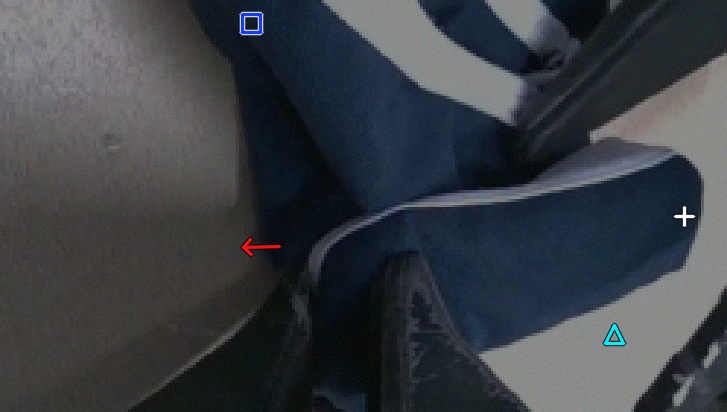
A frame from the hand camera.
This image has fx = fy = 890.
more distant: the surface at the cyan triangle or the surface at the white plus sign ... the surface at the cyan triangle
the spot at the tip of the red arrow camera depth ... 14.8 centimetres
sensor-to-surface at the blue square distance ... 12.1 centimetres
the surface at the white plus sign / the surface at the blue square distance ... 9.5 centimetres
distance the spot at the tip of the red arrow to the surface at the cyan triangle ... 14.5 centimetres
